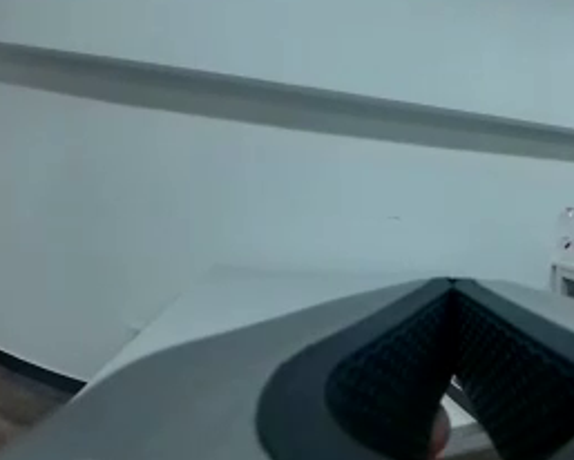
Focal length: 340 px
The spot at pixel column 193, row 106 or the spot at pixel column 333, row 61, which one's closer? the spot at pixel column 333, row 61
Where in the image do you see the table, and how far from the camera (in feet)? column 222, row 307, 3.2 feet
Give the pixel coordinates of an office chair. I can't answer that: there isn't an office chair in the photo.
